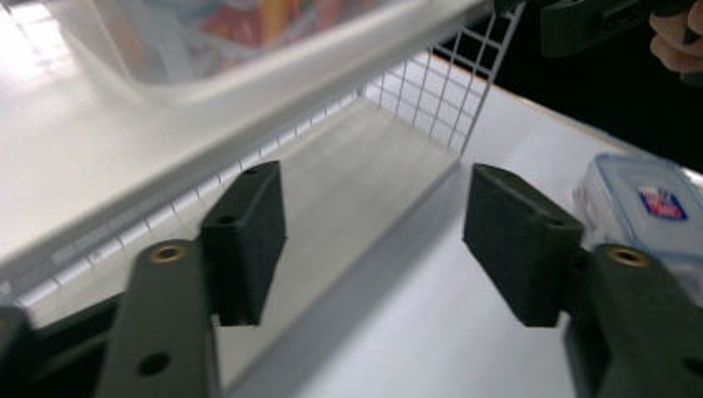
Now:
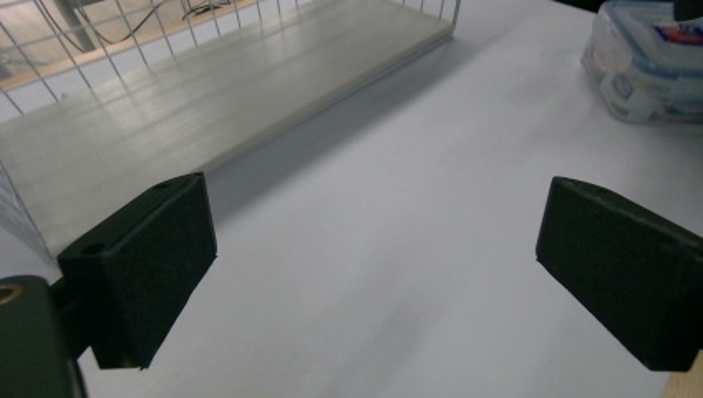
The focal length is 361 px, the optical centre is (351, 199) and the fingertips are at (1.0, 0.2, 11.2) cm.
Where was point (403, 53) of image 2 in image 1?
[421, 196]
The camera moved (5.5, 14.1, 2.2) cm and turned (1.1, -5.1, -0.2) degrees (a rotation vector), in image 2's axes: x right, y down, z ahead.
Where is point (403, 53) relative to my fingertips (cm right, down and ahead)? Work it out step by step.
Same point in image 1: (421, 196)
Lens distortion: small
Corrected for the turn = (421, 196) rotated by (-1.1, 5.1, 0.2) degrees = (455, 203)
Parallax in y = 203 − 53 = 150 px
Pixels from centre = 203 − 199 = 4 px
Depth = (focal length × move down − pixels from centre × move ahead) / parallax = (361 × 14.1 − 4 × 2.2) / 150 = (5090.1 − 8.8) / 150 = 5081.3 / 150 = 33.9 cm
Right of the camera = (x − centre x) × depth / focal length = (403 − 351) × 33.9 / 361 = 4.9 cm
Down from the camera = (y − centre y) × depth / focal length = (53 − 199) × 33.9 / 361 = -13.7 cm
Offset = (right, down, depth) − fingertips = (4.9, -13.7, 33.9) − (1.0, 0.2, 11.2) = (3.9, -13.9, 22.7) cm
Between the fingers? no
